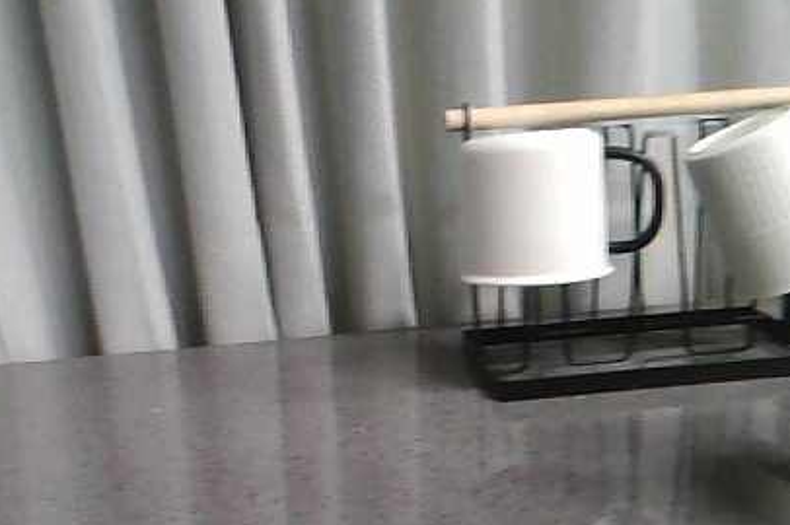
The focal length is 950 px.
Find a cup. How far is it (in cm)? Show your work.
Pixel: (534, 183)
Edges: (561, 129), (561, 282)
Apparent span = 282 - 129 = 153 px
True span ≈ 8.8 cm
Distance = focal length · true span / apparent span = 950 · 8.8 / 153 = 54.6 cm
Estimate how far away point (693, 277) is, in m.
0.720
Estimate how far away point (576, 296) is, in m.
0.715
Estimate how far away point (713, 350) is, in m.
0.656
